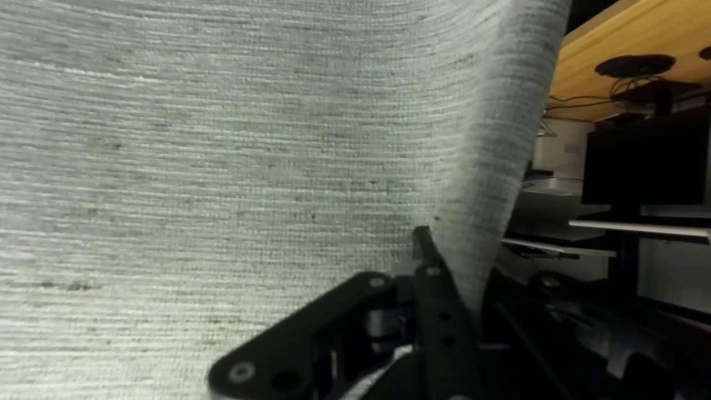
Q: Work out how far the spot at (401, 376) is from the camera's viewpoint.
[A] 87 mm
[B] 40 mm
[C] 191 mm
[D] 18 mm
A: A
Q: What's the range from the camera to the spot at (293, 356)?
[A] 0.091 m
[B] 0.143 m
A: A
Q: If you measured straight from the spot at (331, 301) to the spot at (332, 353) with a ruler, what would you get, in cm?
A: 1.4 cm
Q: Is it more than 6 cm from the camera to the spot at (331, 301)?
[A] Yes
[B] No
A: A
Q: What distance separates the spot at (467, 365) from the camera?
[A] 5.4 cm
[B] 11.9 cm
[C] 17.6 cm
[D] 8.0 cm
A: D
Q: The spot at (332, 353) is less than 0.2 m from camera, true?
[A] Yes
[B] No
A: A
